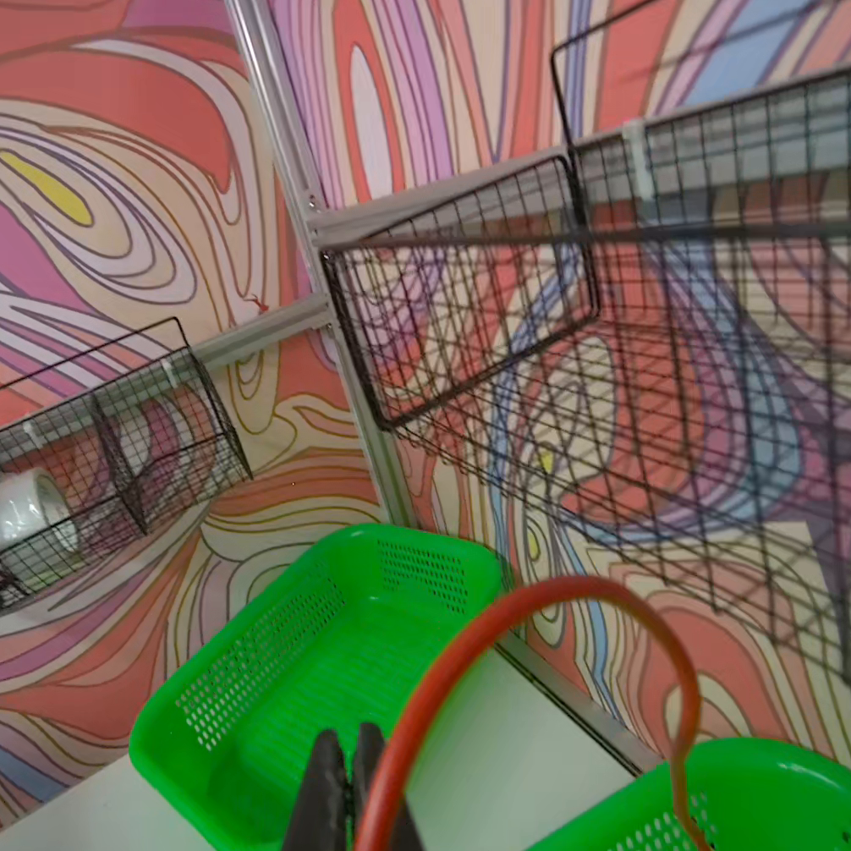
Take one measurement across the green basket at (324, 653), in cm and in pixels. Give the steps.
Real span ≈ 37.8 cm
Edge pixels: (182, 815), (428, 533)
Span in pixels = √((428 - 182)² + (815 - 533)²) = 374 px
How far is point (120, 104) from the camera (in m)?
0.60
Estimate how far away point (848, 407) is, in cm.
27.7
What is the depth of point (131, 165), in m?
0.62
